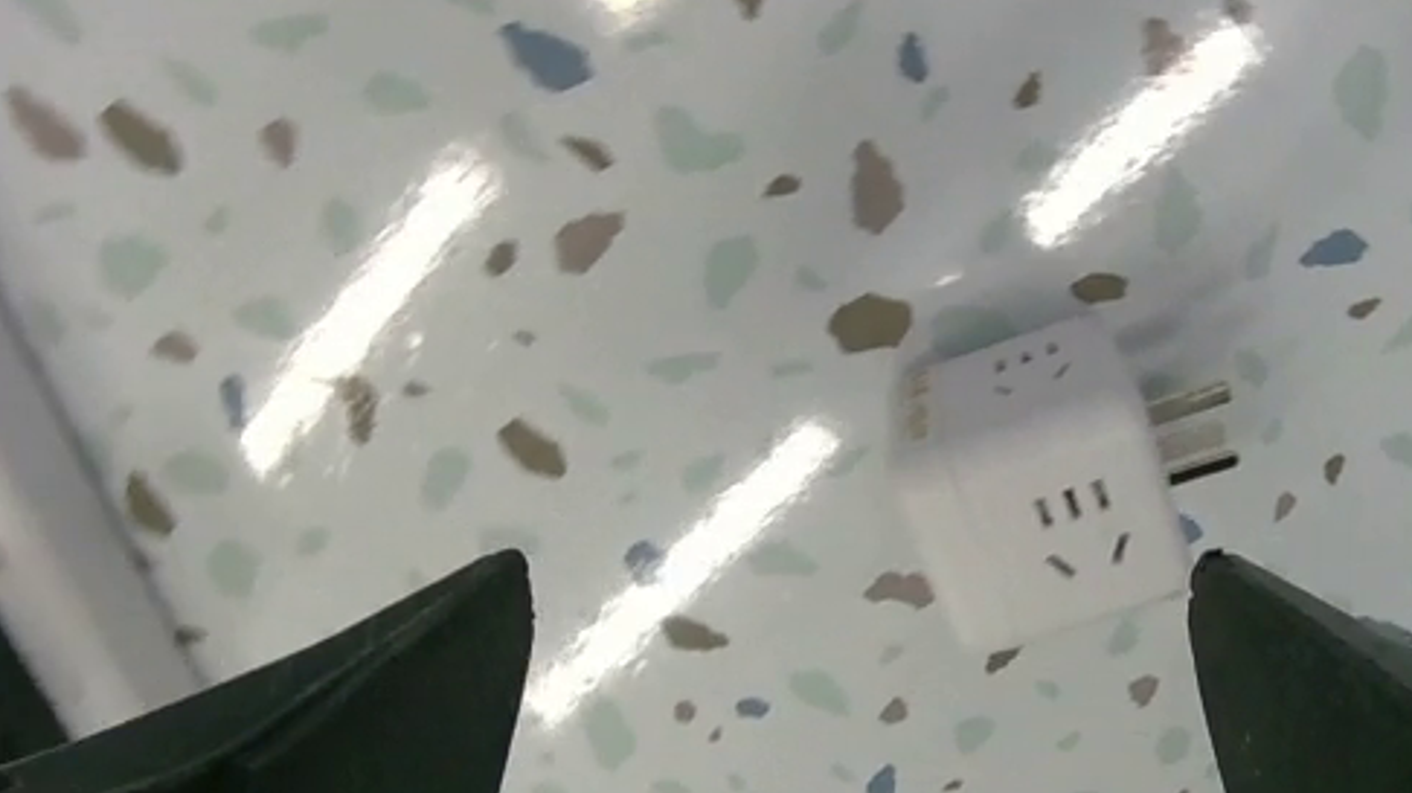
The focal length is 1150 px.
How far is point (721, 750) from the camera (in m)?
0.352
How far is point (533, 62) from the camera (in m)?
0.265
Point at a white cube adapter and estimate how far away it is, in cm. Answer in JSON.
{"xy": [1044, 492], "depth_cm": 24.8}
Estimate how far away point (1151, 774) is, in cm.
35.3
